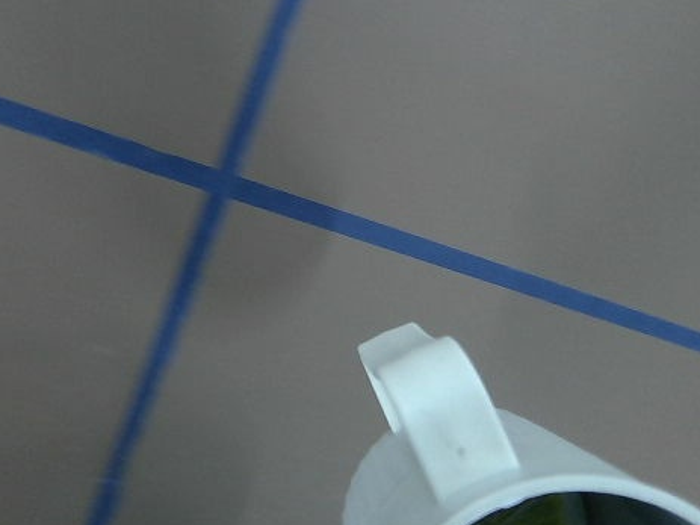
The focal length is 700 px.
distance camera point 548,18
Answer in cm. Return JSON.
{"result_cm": 32.0}
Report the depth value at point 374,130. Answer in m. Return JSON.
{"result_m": 0.304}
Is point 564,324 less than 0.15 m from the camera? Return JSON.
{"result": false}
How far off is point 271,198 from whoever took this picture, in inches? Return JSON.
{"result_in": 11.6}
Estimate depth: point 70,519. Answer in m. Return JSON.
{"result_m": 0.293}
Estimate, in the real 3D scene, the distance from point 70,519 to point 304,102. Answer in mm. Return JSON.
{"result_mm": 202}
